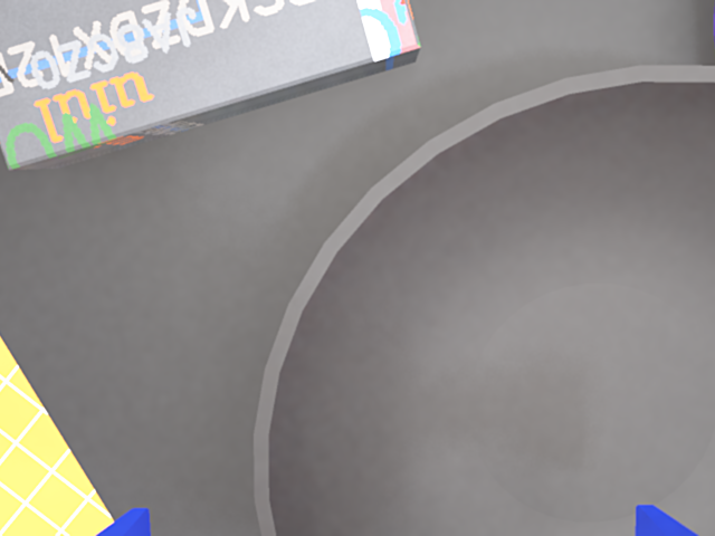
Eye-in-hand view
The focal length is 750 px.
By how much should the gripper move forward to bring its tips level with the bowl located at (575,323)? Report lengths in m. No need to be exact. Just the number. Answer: 0.03
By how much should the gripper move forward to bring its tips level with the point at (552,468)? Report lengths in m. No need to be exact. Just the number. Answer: 0.03
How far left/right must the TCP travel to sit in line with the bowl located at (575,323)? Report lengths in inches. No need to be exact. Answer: 2 right
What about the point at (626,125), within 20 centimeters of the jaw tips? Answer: Yes
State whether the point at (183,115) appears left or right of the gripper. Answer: left
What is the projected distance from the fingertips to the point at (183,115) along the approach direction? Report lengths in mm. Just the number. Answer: 6
